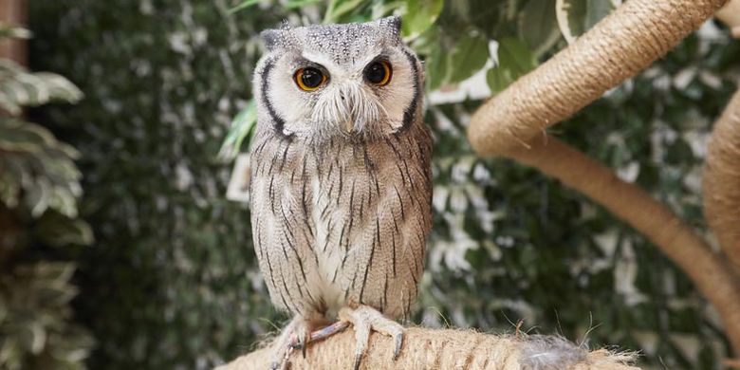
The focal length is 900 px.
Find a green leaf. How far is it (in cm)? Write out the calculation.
Location: (239, 131)
Endpoints: (223, 159), (254, 101)
Apparent size = sqrt((254 - 223)**2 + (159 - 101)**2) = 66 px
Actual size ~ 5.0 cm
Distance from the camera = focal length * actual size / apparent size = 900 * 5.0 / 66 = 68.2 cm
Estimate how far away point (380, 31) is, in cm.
54.3
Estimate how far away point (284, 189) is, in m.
0.584
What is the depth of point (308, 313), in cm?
62.7
